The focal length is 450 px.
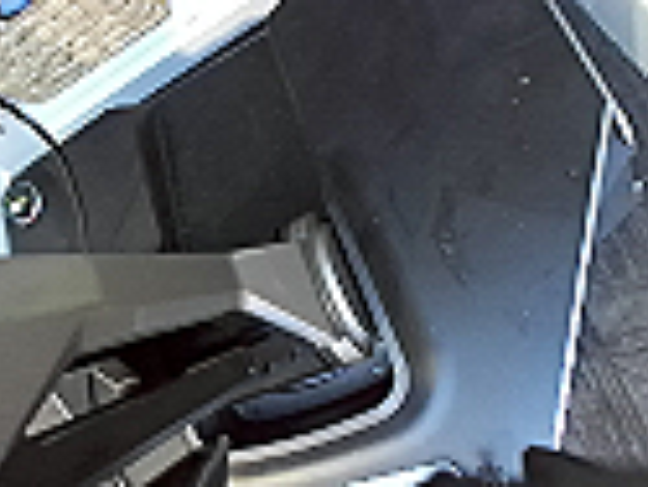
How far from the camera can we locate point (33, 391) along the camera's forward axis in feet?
0.385

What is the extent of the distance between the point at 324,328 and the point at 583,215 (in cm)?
22.1

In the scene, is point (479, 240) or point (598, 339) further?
point (598, 339)

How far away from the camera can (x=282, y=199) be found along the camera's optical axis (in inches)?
18.40

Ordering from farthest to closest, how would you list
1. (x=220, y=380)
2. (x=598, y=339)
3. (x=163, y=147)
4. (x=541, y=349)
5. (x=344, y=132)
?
1. (x=598, y=339)
2. (x=163, y=147)
3. (x=344, y=132)
4. (x=541, y=349)
5. (x=220, y=380)

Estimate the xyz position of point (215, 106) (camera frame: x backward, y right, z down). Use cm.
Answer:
(-53.0, -12.9, -16.3)

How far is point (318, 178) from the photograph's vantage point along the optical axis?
458 millimetres

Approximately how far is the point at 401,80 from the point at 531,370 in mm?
269

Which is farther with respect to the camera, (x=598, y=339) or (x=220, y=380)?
(x=598, y=339)

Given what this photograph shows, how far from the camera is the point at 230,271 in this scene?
24.5cm

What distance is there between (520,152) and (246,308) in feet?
0.861

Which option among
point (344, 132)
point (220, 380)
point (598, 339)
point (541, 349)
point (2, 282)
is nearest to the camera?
point (2, 282)

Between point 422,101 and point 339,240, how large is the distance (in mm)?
150

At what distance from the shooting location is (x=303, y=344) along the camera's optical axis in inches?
11.80

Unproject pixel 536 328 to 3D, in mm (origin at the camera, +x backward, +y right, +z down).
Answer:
(-357, 163, 66)

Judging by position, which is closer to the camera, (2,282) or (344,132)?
(2,282)

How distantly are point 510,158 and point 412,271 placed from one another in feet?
0.402

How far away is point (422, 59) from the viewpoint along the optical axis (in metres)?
0.414

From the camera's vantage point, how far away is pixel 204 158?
0.517 metres

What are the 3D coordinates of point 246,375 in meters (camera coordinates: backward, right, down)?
(-0.240, -0.042, 0.071)

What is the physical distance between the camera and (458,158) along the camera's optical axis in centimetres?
39.2

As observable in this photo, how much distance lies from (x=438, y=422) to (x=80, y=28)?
70.3cm

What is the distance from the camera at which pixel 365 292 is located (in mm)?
368
